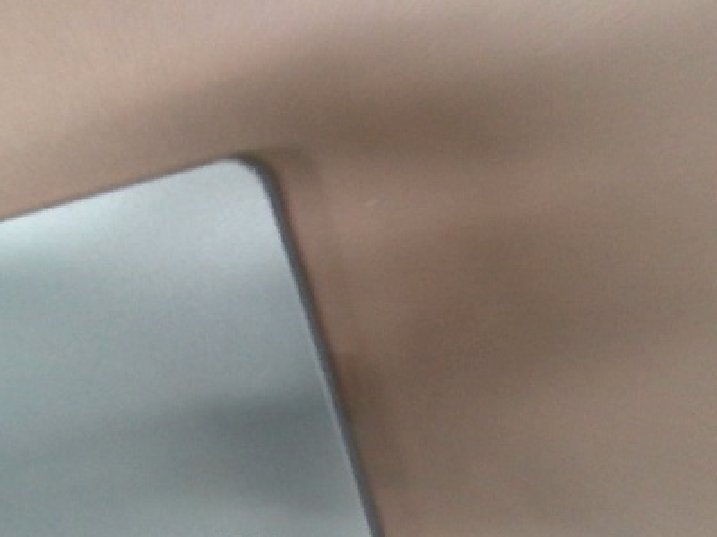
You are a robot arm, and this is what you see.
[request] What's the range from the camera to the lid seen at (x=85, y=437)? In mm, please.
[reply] approx. 209 millimetres
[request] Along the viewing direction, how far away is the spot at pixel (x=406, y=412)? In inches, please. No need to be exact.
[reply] approx. 8 inches
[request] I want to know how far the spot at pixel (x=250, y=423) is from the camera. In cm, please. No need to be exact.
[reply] approx. 20 centimetres
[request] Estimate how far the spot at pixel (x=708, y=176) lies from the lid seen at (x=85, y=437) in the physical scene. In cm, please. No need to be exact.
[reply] approx. 19 centimetres
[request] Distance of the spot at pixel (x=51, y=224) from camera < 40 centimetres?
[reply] yep
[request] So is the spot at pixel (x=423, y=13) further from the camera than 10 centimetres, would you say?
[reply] yep
